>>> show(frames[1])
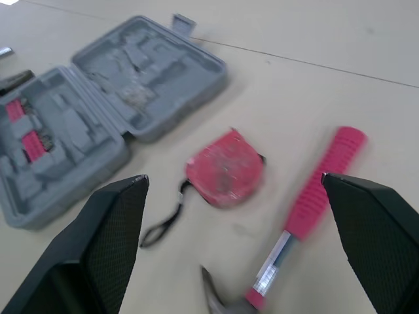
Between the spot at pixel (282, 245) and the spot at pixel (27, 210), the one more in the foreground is the spot at pixel (282, 245).
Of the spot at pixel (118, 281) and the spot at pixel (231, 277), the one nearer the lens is the spot at pixel (118, 281).
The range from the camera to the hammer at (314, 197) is 6.9 in.
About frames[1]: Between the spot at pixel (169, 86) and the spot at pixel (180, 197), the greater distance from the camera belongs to the spot at pixel (169, 86).
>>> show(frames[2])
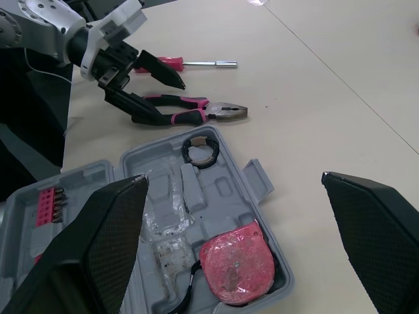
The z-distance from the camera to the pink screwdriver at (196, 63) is 16.6 in.
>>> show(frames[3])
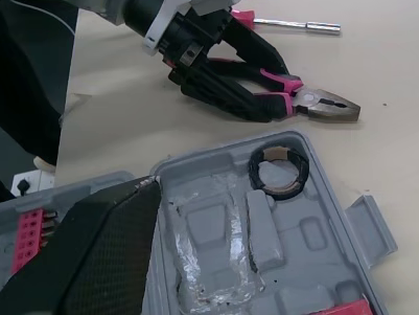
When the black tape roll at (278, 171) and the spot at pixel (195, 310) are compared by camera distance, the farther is the black tape roll at (278, 171).
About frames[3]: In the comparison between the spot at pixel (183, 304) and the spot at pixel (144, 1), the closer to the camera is the spot at pixel (183, 304).
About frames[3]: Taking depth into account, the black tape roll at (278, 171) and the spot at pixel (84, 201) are 9.0 in apart.
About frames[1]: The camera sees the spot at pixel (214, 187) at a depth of 7.9 in.
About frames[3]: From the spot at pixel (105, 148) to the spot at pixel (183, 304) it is 6.2 in.
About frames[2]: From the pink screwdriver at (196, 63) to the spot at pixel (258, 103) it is 5.5 in.
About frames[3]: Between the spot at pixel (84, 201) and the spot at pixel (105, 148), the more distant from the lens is the spot at pixel (105, 148).
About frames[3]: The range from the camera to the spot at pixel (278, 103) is 13.1 in.
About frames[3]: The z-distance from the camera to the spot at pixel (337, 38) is 15.3 in.
